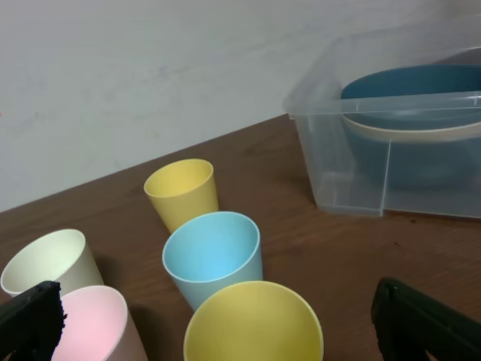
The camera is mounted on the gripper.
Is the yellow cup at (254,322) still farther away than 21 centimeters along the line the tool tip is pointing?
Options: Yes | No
No
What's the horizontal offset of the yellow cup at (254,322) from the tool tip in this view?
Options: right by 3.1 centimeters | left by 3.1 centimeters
right by 3.1 centimeters
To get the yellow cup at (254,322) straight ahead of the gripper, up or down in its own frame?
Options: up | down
down
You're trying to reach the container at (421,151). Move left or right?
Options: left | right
right
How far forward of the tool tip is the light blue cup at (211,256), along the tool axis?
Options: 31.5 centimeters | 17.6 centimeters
17.6 centimeters
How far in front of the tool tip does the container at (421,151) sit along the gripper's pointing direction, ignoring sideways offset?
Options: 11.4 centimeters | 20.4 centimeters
20.4 centimeters
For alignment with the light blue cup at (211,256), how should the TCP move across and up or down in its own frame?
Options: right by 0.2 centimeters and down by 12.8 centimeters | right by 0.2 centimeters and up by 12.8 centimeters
right by 0.2 centimeters and down by 12.8 centimeters
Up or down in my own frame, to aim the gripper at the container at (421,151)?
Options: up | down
down
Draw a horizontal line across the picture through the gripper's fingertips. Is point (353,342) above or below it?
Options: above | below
below
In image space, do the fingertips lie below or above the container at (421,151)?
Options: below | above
below
